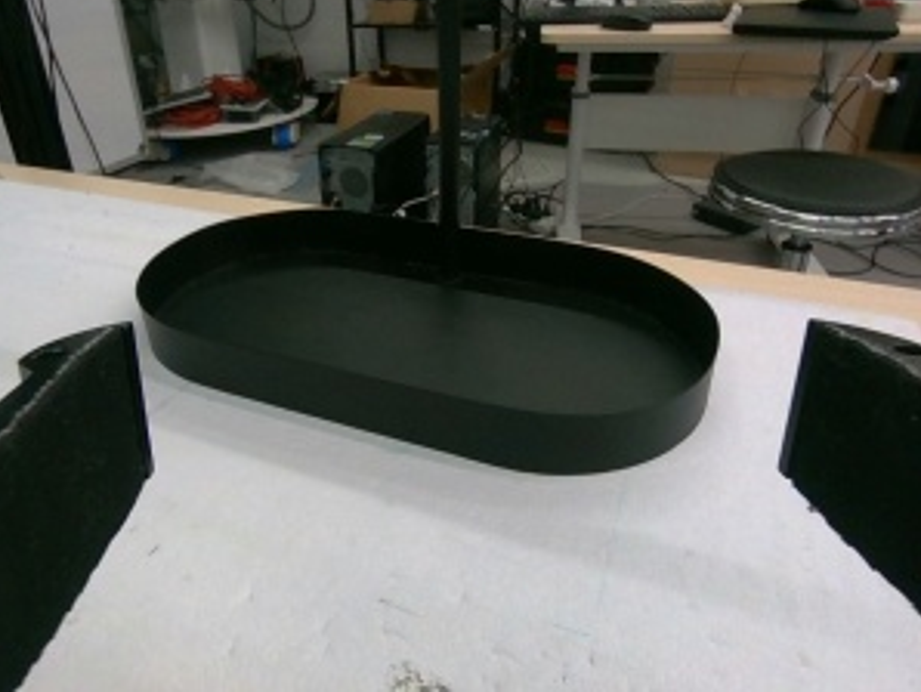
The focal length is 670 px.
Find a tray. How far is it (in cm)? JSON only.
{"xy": [434, 329], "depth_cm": 35.3}
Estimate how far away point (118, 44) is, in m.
2.479
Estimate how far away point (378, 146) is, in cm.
165.9
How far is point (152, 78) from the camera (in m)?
2.905
